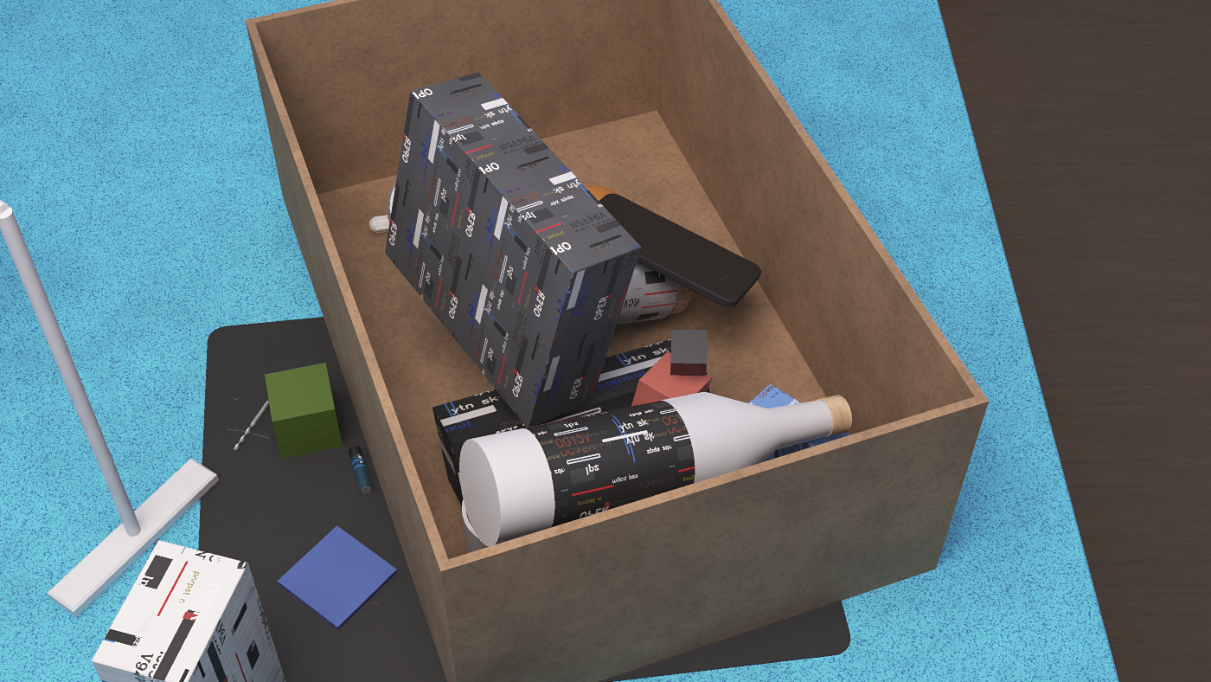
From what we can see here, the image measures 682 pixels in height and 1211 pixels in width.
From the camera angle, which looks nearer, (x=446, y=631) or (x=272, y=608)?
(x=446, y=631)

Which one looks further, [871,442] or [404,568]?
[404,568]

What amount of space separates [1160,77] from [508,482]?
88.76 inches

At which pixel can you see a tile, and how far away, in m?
[337,577], 1.235 m

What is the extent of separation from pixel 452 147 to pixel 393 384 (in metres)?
0.290

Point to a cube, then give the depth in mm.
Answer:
(688, 352), 1190 mm

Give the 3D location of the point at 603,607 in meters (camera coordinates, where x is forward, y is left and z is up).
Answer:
(1.100, 0.002, -0.190)

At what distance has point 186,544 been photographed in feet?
4.139

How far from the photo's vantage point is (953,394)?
111.7 cm

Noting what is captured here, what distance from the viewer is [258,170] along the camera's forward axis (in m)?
1.548

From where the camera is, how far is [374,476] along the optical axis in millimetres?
1305

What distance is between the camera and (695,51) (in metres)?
1.445

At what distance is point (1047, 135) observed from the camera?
9.199 feet

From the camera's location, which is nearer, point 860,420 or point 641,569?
point 641,569

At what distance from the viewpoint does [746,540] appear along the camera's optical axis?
1.104 m

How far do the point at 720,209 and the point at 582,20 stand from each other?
0.735 feet

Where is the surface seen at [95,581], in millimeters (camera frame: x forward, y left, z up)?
(1224, 404, -190)

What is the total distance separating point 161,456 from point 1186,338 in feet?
5.794

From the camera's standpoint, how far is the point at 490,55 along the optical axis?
1.473 meters
